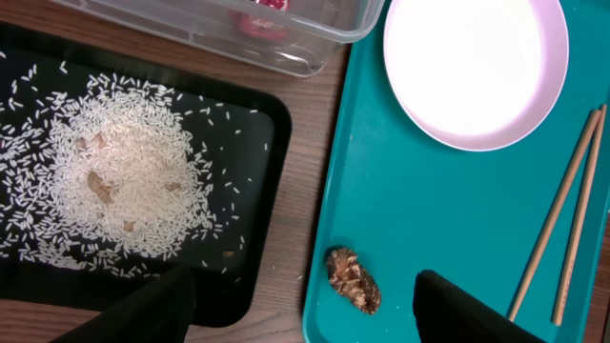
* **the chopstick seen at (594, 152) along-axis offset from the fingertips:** 23.3 centimetres
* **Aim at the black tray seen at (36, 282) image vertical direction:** down
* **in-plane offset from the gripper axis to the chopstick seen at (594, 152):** 30.7 centimetres right, 5.3 centimetres down
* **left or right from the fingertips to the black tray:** left
